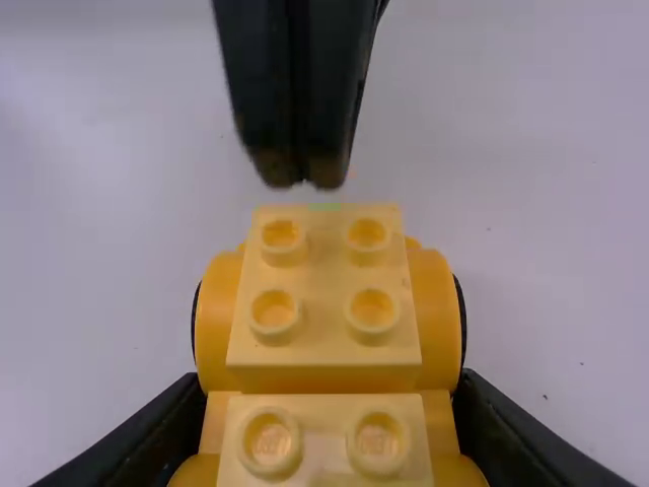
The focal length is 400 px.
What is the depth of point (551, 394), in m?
0.101
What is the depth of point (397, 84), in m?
0.184
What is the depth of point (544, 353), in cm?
10.7
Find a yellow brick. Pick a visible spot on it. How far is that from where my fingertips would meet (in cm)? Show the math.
Where the fingertips would meet: pixel (328, 394), depth ≈ 9.5 cm
Yellow brick: pixel (314, 440), depth ≈ 6.1 cm
Forward = object depth - fingertip depth = 6.1 - 9.5 = -3.4 cm
Right of the fingertips ≈ -0.2 cm
Down from the fingertips ≈ -0.5 cm
Straight-line distance = √(forward² + right² + down²) = √((-3.4)² + (-0.2)² + (-0.5)²) = 3.4 cm
